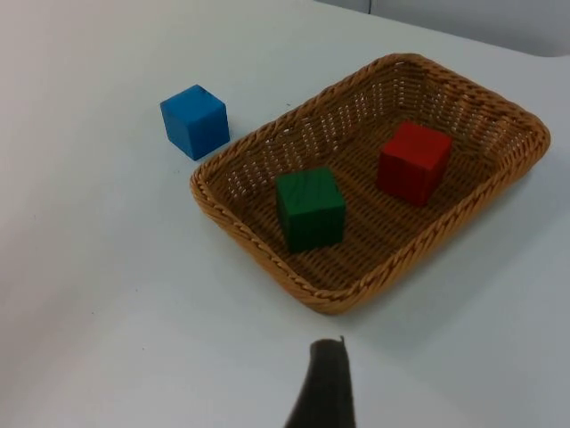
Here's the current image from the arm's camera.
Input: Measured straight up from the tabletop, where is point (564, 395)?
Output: around 0.0 cm
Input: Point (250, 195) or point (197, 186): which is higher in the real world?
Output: point (197, 186)
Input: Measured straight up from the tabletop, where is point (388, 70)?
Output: around 6.0 cm
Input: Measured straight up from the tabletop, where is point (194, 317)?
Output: around 0.0 cm
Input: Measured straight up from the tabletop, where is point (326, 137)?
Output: around 3.0 cm
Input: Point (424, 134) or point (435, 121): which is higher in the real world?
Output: point (424, 134)
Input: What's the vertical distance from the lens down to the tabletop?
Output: around 39.0 cm
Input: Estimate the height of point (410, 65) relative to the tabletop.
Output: around 6.2 cm
